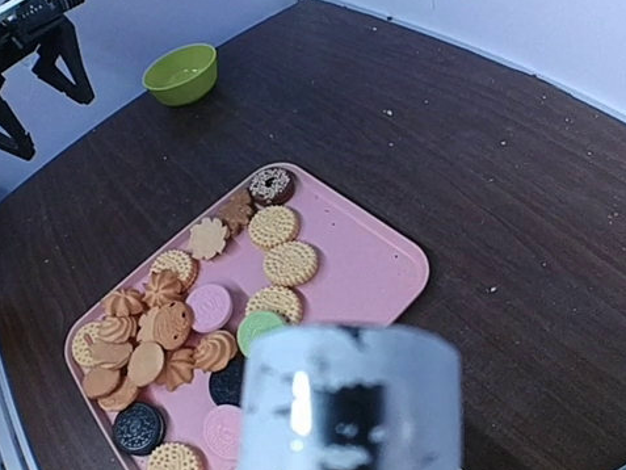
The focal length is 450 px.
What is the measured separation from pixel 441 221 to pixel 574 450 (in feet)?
0.762

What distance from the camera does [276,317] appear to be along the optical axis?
13.85 inches

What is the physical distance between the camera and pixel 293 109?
54.2 cm

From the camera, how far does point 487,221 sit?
0.388 metres

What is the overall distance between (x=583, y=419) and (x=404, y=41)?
1.757 feet

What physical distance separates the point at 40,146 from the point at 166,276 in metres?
0.427

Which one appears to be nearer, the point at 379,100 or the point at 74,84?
the point at 74,84

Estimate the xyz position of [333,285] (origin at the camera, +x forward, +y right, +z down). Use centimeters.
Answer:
(37.9, 1.8, 4.3)

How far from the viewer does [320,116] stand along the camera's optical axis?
523 millimetres

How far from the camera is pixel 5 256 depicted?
499 mm

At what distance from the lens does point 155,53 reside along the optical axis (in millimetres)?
681

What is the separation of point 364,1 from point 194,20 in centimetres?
29.6

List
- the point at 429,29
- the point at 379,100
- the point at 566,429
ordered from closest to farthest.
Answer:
the point at 566,429 → the point at 379,100 → the point at 429,29

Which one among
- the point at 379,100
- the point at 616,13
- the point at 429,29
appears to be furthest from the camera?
the point at 429,29

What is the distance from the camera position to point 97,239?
0.479 meters

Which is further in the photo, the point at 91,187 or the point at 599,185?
the point at 91,187

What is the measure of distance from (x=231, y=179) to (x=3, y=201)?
15.84 inches

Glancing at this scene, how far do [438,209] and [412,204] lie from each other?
1.03 inches

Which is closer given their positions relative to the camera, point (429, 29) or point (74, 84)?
point (74, 84)

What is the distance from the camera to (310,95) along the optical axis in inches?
21.80

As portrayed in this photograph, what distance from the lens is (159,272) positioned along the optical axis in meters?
0.411

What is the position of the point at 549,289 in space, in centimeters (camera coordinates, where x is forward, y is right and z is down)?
(33.4, 19.6, 4.8)

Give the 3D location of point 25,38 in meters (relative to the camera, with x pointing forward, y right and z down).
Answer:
(0.284, -0.235, -0.153)
